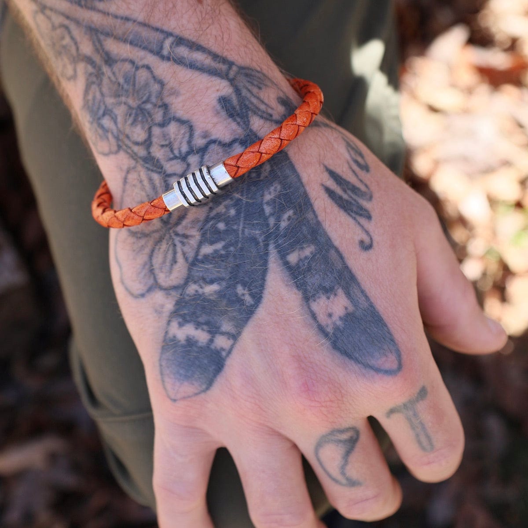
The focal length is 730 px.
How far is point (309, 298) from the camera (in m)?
0.203
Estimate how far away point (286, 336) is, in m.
0.203
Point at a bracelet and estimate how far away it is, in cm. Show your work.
Pixel: (214, 174)
Edges: (103, 226), (321, 105)
Size in the image = √((321 - 103)² + (226 - 105)²) = 249 px
True size ≈ 6.9 cm
Depth = focal length × true size / size in the image = 730 × 6.9 / 249 = 20.2 cm
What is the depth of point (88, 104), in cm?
22.2
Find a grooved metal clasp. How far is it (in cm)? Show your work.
Pixel: (197, 186)
Edges: (164, 203), (227, 171)
Size in the image = √((227 - 164)² + (203 - 171)²) = 71 px
True size ≈ 1.9 cm
Depth = focal length × true size / size in the image = 730 × 1.9 / 71 = 19.5 cm
